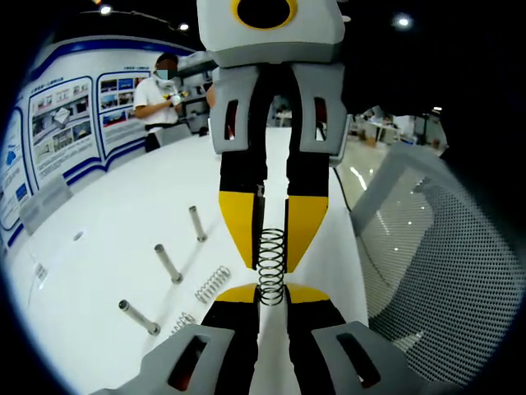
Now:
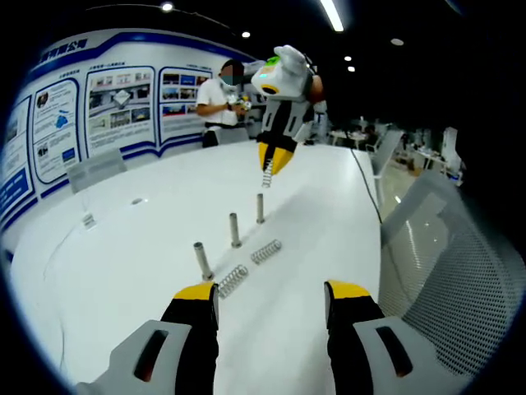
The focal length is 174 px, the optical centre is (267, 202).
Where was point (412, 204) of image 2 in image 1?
[386, 184]
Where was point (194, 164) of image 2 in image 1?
[133, 174]
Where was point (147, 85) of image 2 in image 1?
[85, 97]
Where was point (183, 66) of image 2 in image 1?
[120, 69]
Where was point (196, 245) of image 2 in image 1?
[121, 305]
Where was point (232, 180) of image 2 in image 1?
[170, 187]
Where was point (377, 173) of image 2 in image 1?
hidden
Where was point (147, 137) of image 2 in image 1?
[91, 152]
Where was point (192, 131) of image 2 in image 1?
[134, 137]
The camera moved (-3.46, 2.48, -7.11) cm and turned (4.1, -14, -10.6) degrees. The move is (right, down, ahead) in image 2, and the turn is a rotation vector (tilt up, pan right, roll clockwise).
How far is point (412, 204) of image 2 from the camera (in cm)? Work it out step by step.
Same point in image 1: (386, 184)
Lens distortion: too large to triangulate
Depth ~ 25.7 cm
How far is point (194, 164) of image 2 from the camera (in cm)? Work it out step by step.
Same point in image 1: (133, 174)
Lens distortion: too large to triangulate
Depth ~ 79.1 cm
